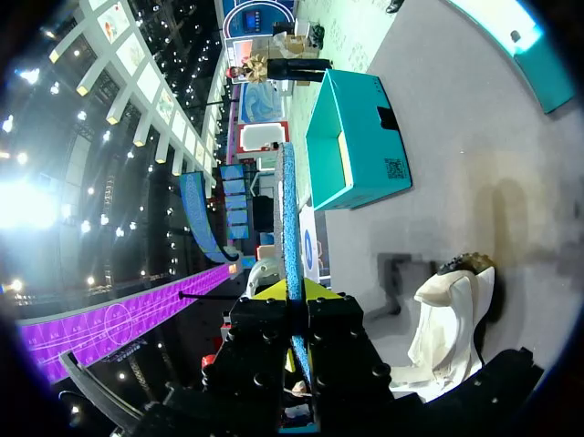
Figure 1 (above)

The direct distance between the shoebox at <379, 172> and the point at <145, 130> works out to 24 feet.
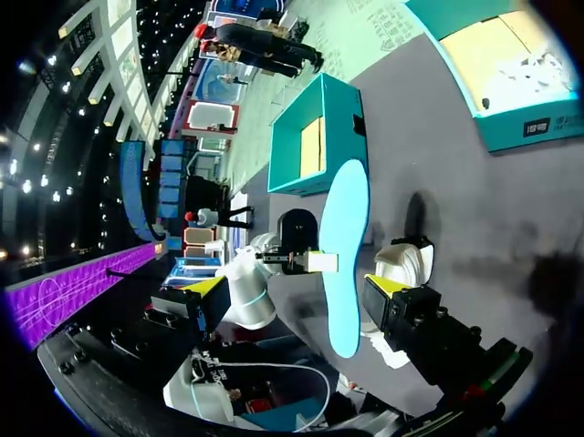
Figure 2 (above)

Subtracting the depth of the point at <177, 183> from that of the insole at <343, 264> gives -21 feet.
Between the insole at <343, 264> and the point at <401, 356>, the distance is 1 foot.
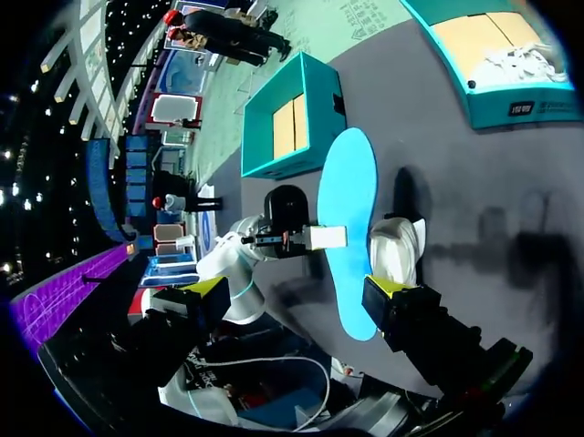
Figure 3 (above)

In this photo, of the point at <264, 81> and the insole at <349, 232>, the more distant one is the point at <264, 81>.
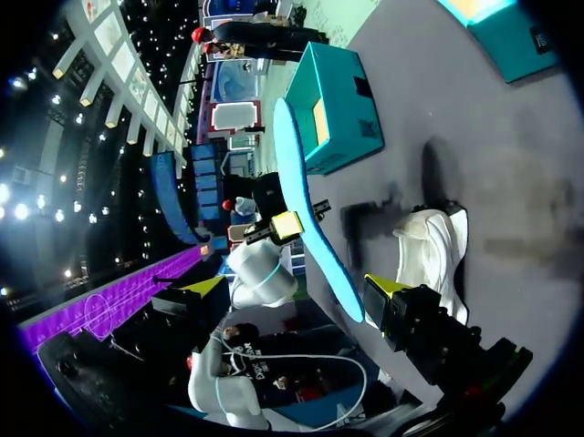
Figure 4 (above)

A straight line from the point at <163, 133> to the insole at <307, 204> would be 30 feet long.
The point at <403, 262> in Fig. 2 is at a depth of 1 foot.
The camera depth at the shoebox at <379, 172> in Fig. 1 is 1 foot.
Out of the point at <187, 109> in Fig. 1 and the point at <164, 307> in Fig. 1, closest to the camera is the point at <164, 307> in Fig. 1.
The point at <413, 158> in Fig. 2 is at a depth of 1 foot.
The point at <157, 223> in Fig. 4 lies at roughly 21 feet from the camera.
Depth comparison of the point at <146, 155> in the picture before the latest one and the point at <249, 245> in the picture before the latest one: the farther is the point at <146, 155> in the picture before the latest one.
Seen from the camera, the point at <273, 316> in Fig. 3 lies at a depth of 3 feet.
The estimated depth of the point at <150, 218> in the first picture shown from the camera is 19 feet.
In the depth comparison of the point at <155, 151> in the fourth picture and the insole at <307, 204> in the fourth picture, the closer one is the insole at <307, 204> in the fourth picture.
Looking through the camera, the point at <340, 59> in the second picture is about 6 feet away.
